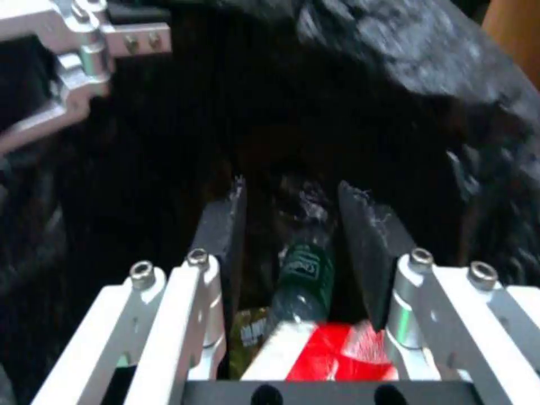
- In this photo, does point [521, 40] lie less than 90 cm from the point the shot was taken from?
= yes
